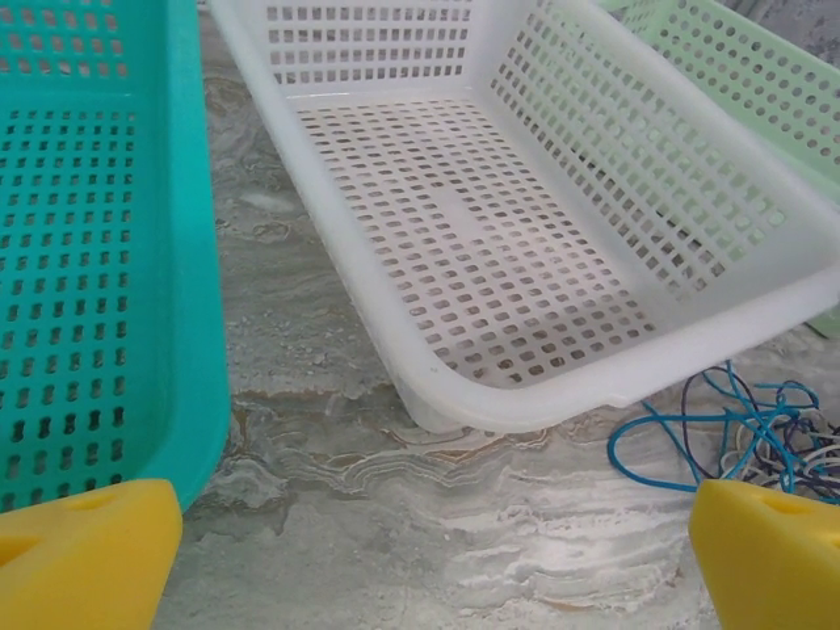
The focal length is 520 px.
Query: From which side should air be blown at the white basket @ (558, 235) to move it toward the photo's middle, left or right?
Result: right
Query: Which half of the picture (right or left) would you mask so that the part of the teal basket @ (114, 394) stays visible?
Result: right
